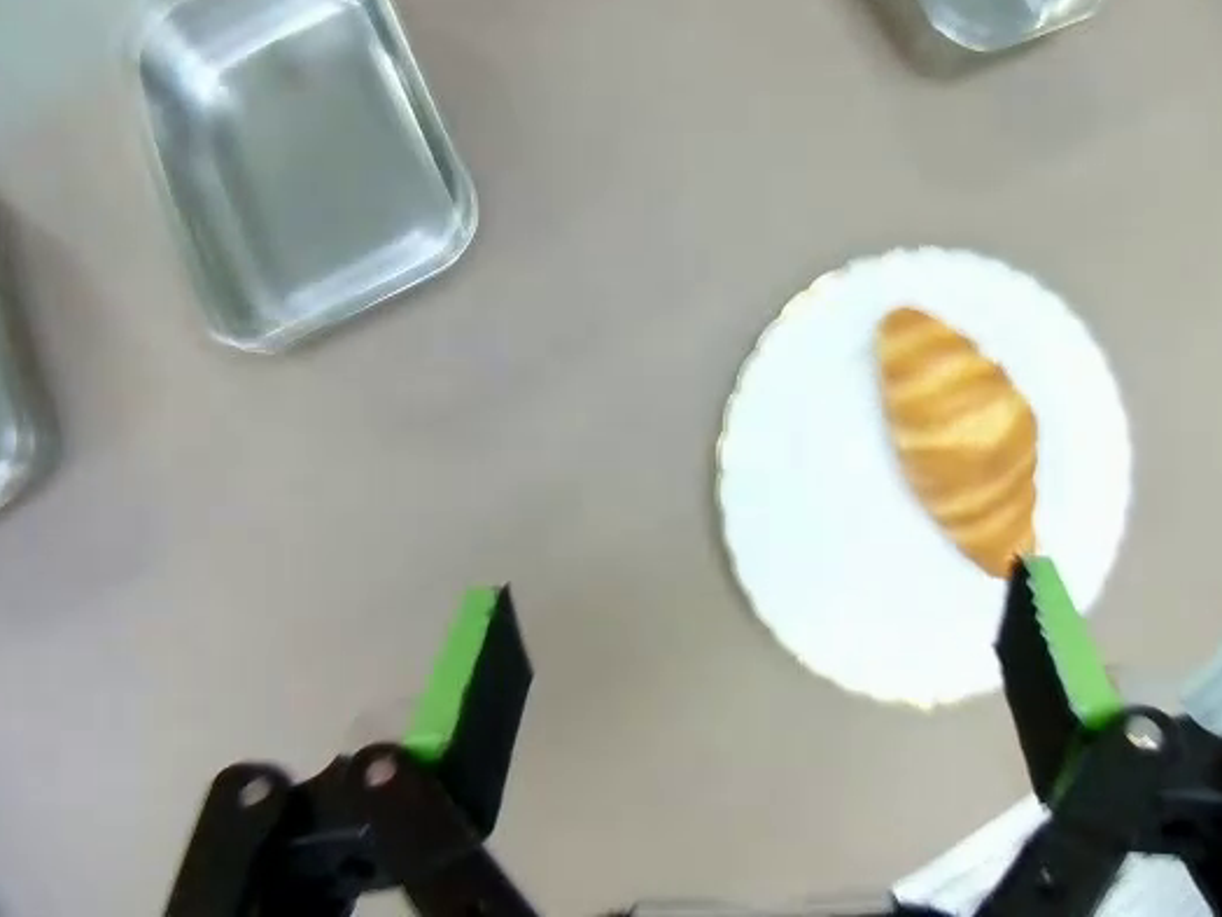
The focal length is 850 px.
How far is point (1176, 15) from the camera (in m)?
0.47
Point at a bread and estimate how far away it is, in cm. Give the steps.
Pixel: (957, 435)
Endpoints: (906, 475), (1020, 390)
Span in the image = √((1020 - 906)² + (475 - 390)²) = 142 px
Physical span ≈ 6.8 cm
Distance = focal length · physical span / span in the image = 850 · 6.8 / 142 = 40.7 cm
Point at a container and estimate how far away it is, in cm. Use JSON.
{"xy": [302, 148], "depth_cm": 38.0}
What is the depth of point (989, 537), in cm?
38.9
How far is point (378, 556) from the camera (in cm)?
37.1
